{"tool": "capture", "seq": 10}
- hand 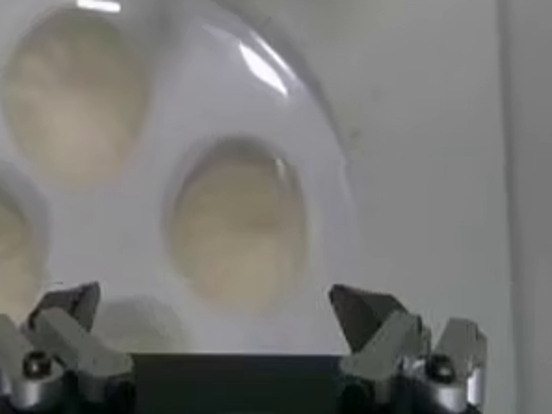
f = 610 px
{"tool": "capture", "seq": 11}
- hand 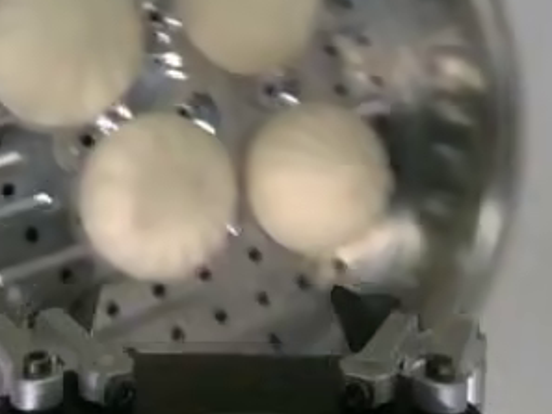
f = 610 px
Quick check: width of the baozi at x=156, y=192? About 2.8 inches.
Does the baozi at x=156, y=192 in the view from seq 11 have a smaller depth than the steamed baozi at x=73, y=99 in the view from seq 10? Yes.
